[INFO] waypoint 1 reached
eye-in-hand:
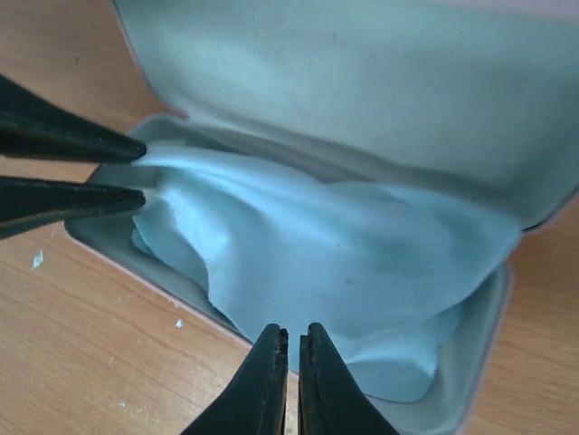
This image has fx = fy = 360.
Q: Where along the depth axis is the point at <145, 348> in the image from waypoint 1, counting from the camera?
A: 0.176m.
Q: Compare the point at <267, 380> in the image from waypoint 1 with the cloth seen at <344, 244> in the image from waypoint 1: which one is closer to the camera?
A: The point at <267, 380> in the image from waypoint 1.
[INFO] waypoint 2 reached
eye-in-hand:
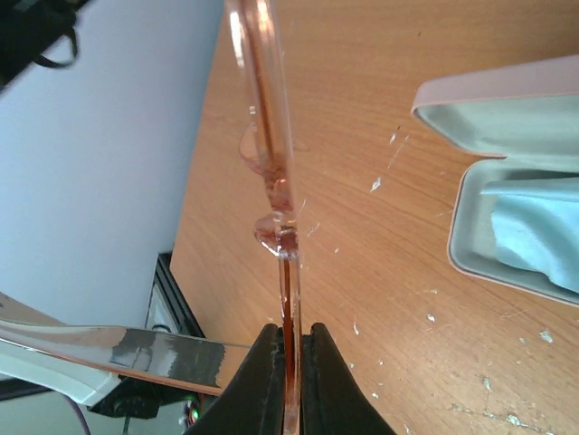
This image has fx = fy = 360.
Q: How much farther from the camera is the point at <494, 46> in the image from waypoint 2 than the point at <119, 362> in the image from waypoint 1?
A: 0.035m.
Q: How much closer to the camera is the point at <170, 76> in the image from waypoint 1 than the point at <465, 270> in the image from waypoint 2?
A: 0.040m.
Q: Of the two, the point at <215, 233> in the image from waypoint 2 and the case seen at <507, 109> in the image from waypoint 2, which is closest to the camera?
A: The case seen at <507, 109> in the image from waypoint 2.
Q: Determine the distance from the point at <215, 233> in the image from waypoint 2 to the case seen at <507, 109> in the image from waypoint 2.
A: 0.442m.
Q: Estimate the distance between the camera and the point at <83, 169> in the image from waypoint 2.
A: 0.614m.
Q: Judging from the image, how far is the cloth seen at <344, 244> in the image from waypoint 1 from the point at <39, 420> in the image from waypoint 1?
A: 0.202m.
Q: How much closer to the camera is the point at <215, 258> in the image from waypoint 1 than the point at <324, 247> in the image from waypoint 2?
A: 0.195m.
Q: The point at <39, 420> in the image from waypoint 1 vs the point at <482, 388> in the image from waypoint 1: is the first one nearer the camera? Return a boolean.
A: False
